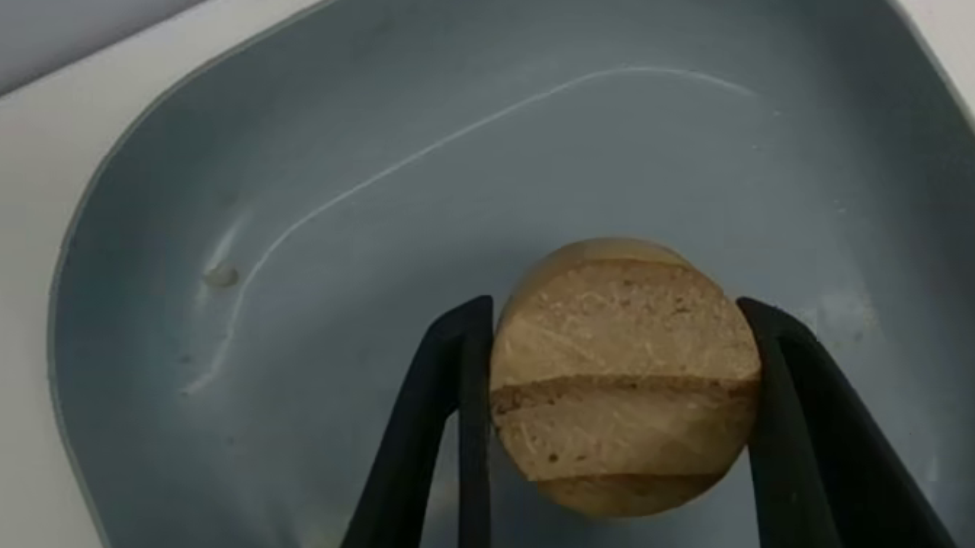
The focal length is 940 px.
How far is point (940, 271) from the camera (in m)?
0.146
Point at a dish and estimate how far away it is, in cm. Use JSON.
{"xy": [189, 266], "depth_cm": 15.3}
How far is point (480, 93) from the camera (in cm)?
15.6
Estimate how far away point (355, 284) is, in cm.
15.7
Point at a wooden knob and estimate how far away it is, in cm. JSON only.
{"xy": [625, 374], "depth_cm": 10.6}
